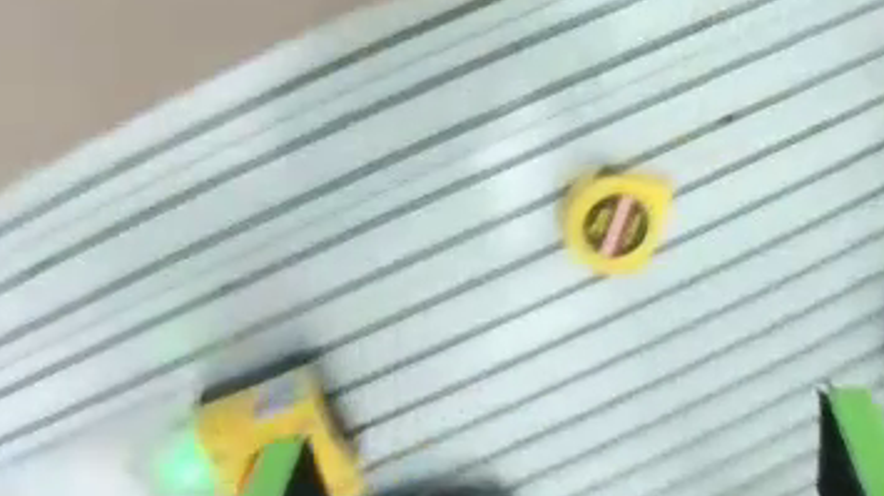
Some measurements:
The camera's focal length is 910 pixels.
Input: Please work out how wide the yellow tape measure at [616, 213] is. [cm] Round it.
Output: 6 centimeters
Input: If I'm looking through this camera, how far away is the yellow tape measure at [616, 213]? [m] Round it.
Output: 0.51 meters
